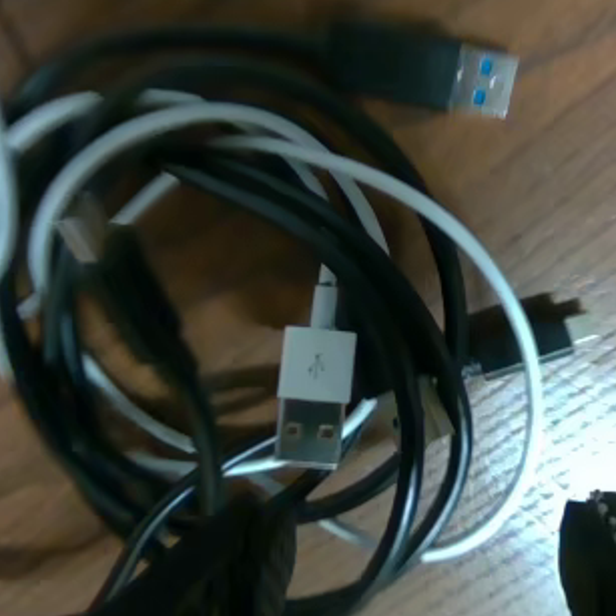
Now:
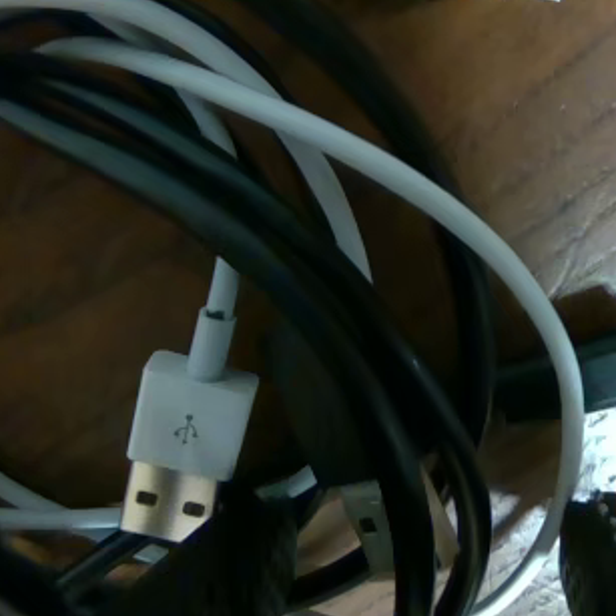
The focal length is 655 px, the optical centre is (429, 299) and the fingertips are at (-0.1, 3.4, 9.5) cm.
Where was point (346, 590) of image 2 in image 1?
[374, 499]
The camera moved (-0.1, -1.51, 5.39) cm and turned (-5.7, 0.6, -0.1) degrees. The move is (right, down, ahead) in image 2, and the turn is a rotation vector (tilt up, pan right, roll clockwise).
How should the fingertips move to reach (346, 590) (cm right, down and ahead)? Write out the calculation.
Same point in image 1: (374, 499)
Lens distortion: small
Without the rotation = (374, 499) rotated by (5.7, -0.6, 0.1) degrees = (368, 430)
Parallax in y = 430 - 590 = -160 px
Pixels from centre = 430 - 299 = 131 px
Depth = (focal length · move down - pixels from centre · move ahead) / parallax = (655 · (-1.51) - 131 · 5.39) / (-160) = (-989.05 - 706.09) / (-160) = -1695.14 / (-160) = 10.6 cm
Right of the camera = (x - centre x) · depth / focal length = (346 - 429) · 10.6 / 655 = -1.3 cm
Down from the camera = (y - centre y) · depth / focal length = (590 - 299) · 10.6 / 655 = 4.7 cm
From the fingertips = (right, down, depth) - fingertips = (-1.3, 4.7, 10.6) - (-0.1, 3.4, 9.5) = (-1.2, 1.3, 1.1) cm
Would the fingertips close on that exact spot? maybe
